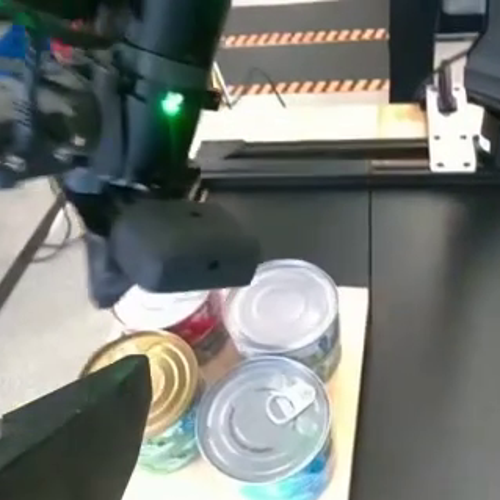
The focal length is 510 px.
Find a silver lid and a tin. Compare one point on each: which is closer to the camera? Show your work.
Silver lid: pixel (148, 311), depth ≈ 38.7 cm
Tin: pixel (265, 444), depth ≈ 30.5 cm
Depths: 30.5 < 38.7
Closer to the camera: tin
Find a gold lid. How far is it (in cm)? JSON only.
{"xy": [168, 353], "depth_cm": 35.4}
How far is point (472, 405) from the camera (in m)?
0.412
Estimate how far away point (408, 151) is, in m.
0.615
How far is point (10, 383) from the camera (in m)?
1.475
